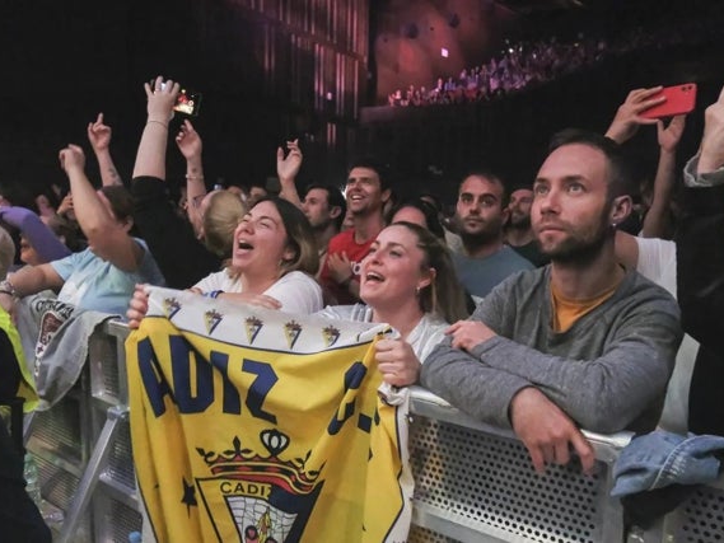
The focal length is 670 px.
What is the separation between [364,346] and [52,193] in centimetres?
836

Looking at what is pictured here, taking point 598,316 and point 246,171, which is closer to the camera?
point 598,316

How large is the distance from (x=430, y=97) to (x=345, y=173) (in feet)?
7.61

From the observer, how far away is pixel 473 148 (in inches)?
414

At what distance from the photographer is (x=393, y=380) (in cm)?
161

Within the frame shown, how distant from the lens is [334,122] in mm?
14630

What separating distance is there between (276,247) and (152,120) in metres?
0.86

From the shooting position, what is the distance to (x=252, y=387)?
188cm

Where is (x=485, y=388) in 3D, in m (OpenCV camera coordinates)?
(0.25, 0.24, 1.38)

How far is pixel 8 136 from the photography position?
9019mm

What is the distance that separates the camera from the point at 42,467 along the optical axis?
9.31 ft

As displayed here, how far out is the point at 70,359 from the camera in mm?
2468

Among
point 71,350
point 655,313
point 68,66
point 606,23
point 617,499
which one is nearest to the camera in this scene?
point 617,499

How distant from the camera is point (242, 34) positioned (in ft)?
41.9

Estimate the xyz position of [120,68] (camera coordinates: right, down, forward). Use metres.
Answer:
(-3.58, -3.02, 10.12)

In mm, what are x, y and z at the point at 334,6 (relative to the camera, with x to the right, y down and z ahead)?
(-635, -6046, 15436)

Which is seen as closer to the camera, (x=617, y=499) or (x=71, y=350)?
(x=617, y=499)

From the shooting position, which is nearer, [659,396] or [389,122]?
[659,396]

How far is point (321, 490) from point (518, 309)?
2.36 ft

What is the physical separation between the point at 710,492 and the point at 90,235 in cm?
235

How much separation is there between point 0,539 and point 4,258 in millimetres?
1217

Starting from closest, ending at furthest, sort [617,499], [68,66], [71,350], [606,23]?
[617,499]
[71,350]
[68,66]
[606,23]

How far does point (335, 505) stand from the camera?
1.83 m
